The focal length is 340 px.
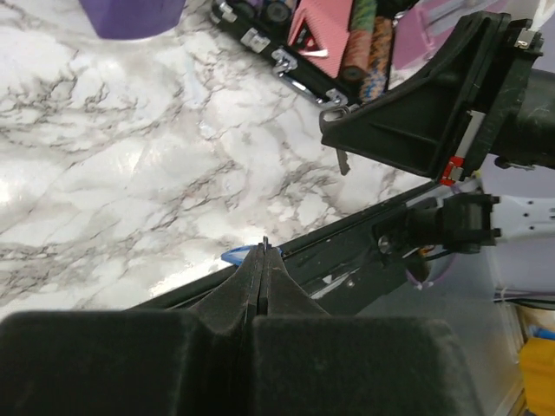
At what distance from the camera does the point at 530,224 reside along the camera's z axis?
0.44 m

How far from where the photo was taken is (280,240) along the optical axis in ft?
1.44

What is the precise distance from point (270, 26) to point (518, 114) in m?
0.34

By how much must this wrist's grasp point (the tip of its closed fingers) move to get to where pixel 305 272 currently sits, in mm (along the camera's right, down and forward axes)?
(41, 63, 310)

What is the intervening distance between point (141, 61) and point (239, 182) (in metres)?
0.17

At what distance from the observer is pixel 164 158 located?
14.16 inches

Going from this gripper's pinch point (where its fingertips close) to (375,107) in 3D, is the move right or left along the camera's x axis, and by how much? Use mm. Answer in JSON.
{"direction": "right", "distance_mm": 72}

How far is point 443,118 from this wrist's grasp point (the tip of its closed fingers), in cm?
15.6

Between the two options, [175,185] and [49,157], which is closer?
[49,157]

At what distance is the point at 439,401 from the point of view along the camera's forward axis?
2.9cm

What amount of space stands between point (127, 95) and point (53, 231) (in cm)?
15.0

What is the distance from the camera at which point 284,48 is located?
0.42m

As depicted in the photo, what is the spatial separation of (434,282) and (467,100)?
0.51 m

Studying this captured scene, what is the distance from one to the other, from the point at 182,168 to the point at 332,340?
0.36 metres

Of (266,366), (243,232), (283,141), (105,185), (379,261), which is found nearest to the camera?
(266,366)

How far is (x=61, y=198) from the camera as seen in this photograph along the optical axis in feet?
0.99

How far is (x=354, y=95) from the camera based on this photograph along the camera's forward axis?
1.619ft

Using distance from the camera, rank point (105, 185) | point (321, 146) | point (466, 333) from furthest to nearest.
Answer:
point (466, 333) > point (321, 146) > point (105, 185)

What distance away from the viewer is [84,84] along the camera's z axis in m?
0.32

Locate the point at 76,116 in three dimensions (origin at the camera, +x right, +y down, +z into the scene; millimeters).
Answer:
(-190, -89, 314)

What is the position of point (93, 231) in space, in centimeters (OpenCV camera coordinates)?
(-17.3, 1.8, 31.3)

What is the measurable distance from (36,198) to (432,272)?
61.9cm

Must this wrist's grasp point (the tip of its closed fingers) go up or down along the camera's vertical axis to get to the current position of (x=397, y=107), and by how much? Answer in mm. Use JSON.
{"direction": "up", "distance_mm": 89}

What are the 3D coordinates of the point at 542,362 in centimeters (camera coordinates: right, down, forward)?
(61.4, 35.2, 78.6)

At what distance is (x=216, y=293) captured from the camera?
9.3cm

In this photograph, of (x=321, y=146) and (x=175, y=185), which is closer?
(x=175, y=185)

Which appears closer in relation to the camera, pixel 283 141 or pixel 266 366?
pixel 266 366
